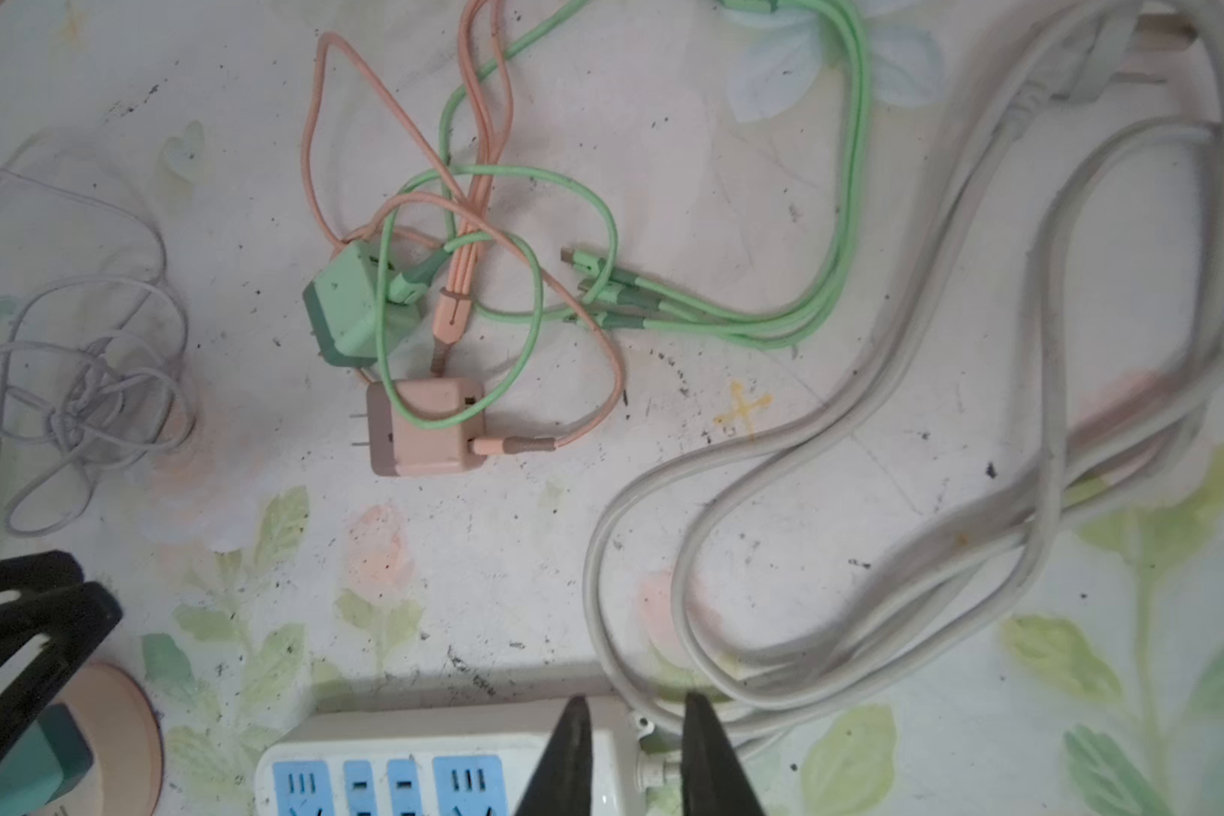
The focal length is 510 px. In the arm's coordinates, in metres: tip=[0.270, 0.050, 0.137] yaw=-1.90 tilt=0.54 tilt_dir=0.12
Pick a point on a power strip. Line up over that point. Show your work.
Power strip: pixel (411, 785)
Going straight down, the gripper lands at: (715, 558)
Error right in the picture ≈ -0.133 m
Error up in the picture ≈ -0.097 m
Picture right, in the arm's axes = (cos(yaw), sin(yaw)) = (cos(-1.90), sin(-1.90)) = (-0.323, -0.946)
Picture up, in the arm's axes = (-sin(yaw), cos(yaw)) = (0.946, -0.323)
Move = error right × picture right + error up × picture up = -0.133 × (-0.323, -0.946) + (-0.097) × (0.946, -0.323) = (-0.049, 0.157) m
New position = tip + move = (0.270, 0.050) + (-0.049, 0.157) = (0.221, 0.207) m
Length of the move = √((-0.049)² + 0.157²) = 0.164 m
Already lined up (within 0.02 m)? 0.164 ≥ 0.02, so no
